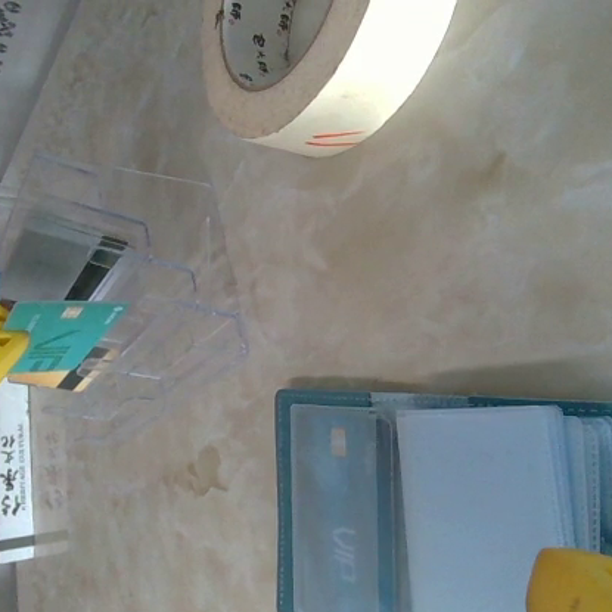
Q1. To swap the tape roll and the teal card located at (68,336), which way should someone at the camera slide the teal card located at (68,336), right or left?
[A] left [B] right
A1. [B] right

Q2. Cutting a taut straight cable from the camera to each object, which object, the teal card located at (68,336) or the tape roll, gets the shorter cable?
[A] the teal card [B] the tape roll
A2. [B] the tape roll

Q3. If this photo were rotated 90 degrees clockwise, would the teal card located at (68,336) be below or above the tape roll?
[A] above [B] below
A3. [A] above

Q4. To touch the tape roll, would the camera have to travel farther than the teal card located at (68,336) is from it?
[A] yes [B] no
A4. [B] no

